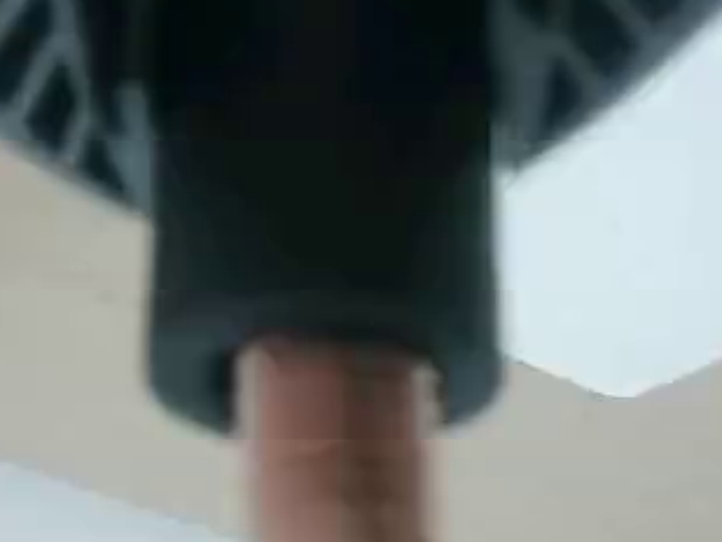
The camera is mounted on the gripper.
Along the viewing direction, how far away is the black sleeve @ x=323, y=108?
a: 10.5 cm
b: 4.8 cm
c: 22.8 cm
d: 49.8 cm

a: 10.5 cm

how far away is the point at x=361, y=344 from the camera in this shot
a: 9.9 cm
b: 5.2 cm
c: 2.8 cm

a: 9.9 cm

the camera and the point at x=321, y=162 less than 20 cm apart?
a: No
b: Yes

b: Yes

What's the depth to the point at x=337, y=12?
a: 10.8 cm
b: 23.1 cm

a: 10.8 cm

